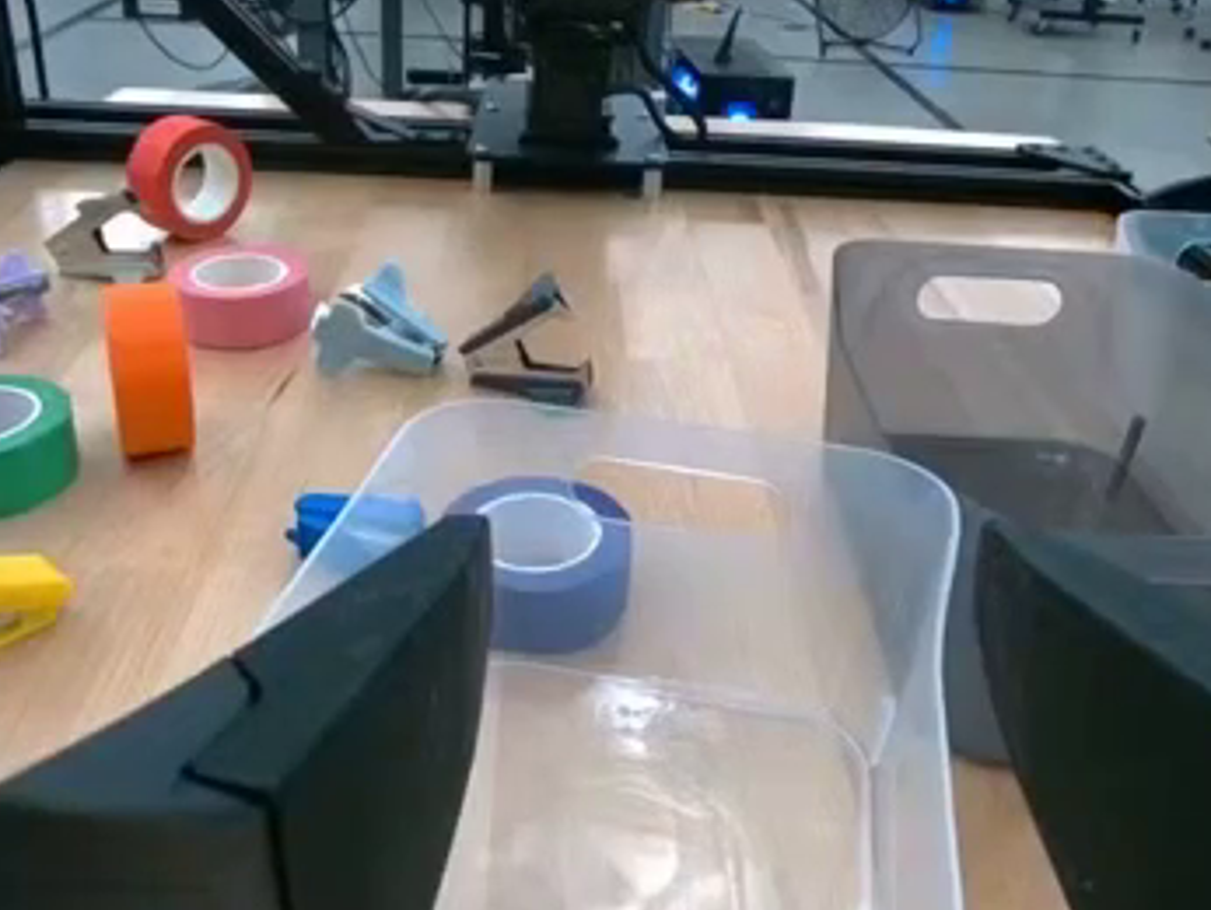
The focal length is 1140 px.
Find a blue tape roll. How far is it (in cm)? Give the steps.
Location: (554, 519)
Edge pixels: (528, 478), (581, 648)
Size in the image = √((581 − 528)² + (648 − 478)²) = 178 px
Actual size ≈ 5.5 cm
Distance from the camera = focal length × actual size ÷ size in the image = 1140 × 5.5 ÷ 178 = 35.2 cm
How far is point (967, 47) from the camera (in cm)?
412.9
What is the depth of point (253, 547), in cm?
37.1
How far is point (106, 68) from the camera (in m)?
2.435
